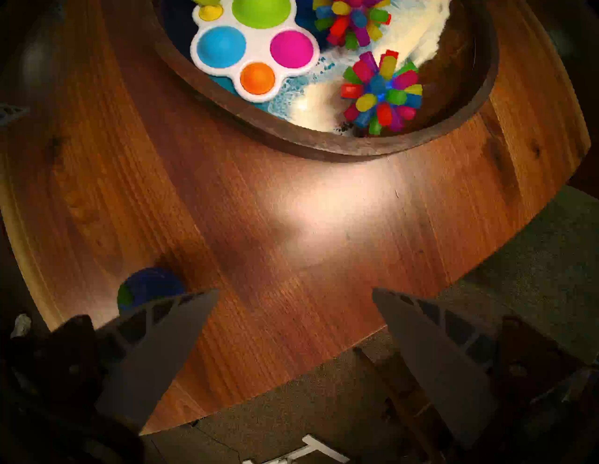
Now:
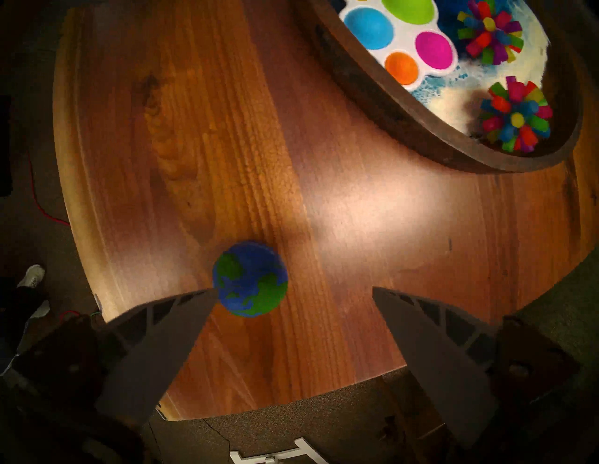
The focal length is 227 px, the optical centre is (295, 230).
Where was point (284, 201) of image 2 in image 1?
[176, 225]
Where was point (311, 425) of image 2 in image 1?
[314, 421]
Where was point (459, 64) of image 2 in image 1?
[323, 55]
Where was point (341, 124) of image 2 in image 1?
[214, 144]
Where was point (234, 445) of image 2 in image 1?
[244, 454]
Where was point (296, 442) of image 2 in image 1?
[304, 439]
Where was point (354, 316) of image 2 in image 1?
[269, 317]
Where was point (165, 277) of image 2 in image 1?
[96, 310]
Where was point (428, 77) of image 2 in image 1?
[289, 79]
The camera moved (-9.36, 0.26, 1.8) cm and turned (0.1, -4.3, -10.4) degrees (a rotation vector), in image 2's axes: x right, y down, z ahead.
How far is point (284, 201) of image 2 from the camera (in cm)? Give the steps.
In image 1: (176, 225)
Lens distortion: small
With the camera's turn undone = (176, 225) rotated by (-0.1, 4.3, 10.4) degrees = (200, 206)
Shift in x = 200 - 284 = -84 px
Pixels from centre = 200 - 295 = -95 px
Depth = (focal length * move right - pixels from centre * move ahead) / shift = (227 * (-9.36) - (-95) * 1.8) / (-84) = (-2124.72 - (-171)) / (-84) = -1953.72 / (-84) = 23.3 cm
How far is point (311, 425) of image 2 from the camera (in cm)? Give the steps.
In image 1: (314, 421)
Lens distortion: too large to triangulate
Estimated depth ≈ 114.1 cm
